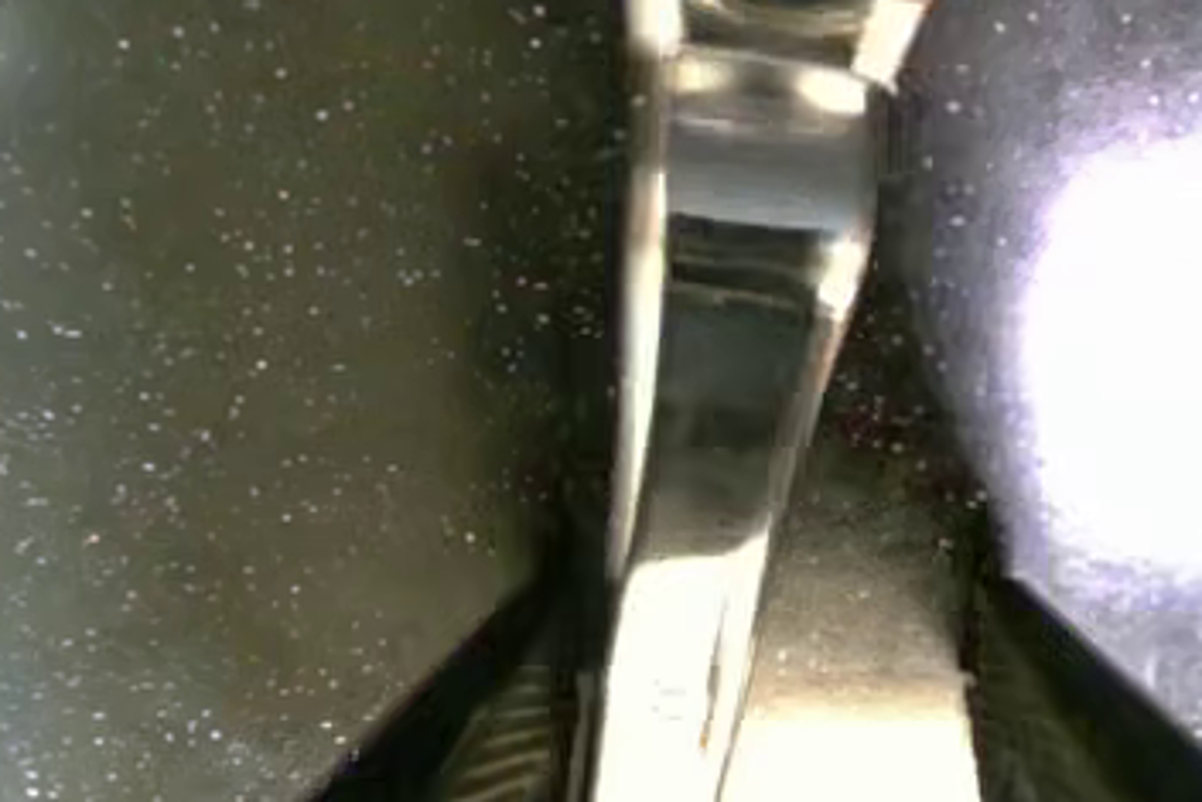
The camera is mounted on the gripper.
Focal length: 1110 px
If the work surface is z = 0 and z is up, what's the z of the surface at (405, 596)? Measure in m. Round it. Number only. 0.00
